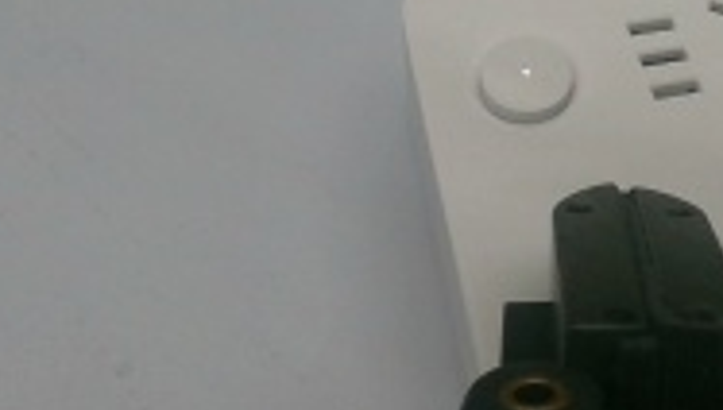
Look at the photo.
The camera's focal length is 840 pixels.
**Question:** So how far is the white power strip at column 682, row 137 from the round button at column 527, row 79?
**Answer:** About 0.025 m.

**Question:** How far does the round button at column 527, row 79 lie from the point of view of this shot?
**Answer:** About 0.124 m.

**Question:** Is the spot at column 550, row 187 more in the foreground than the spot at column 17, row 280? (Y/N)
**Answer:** Y.

